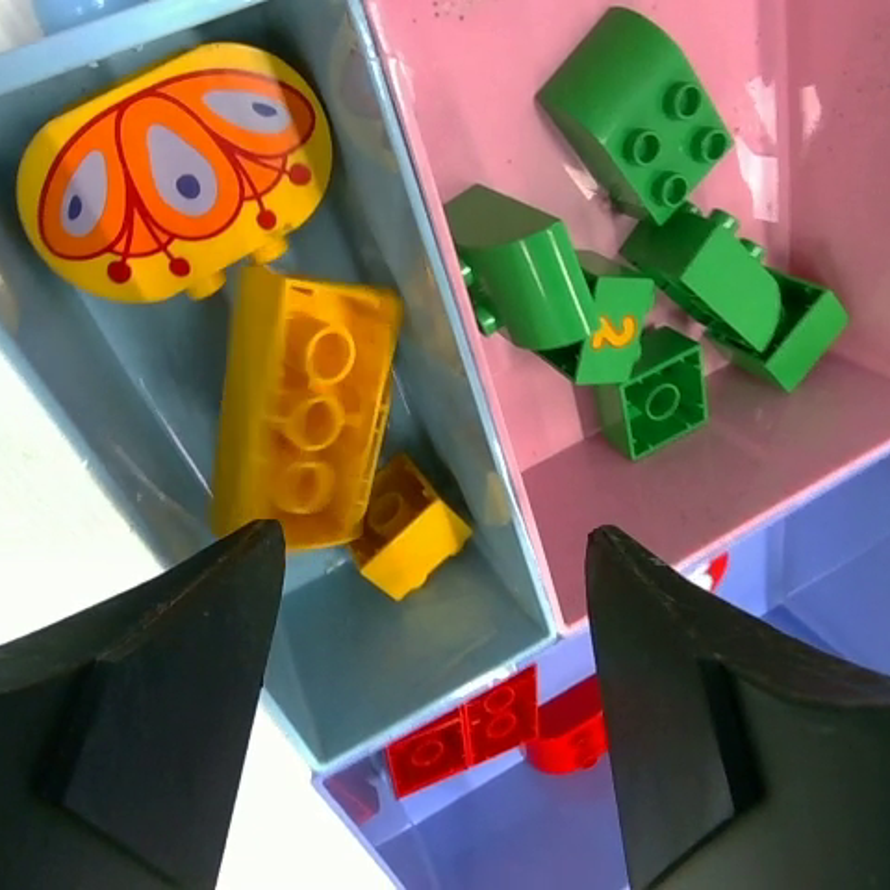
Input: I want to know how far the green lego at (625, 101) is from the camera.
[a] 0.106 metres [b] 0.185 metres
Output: [b] 0.185 metres
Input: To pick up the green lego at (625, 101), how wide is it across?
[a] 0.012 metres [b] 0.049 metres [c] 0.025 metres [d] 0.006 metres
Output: [b] 0.049 metres
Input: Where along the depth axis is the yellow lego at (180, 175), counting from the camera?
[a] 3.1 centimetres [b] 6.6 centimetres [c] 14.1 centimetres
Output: [c] 14.1 centimetres
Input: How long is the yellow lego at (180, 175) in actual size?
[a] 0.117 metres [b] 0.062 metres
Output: [b] 0.062 metres
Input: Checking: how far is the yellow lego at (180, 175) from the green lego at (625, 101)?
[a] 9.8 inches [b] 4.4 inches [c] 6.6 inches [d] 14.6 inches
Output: [b] 4.4 inches
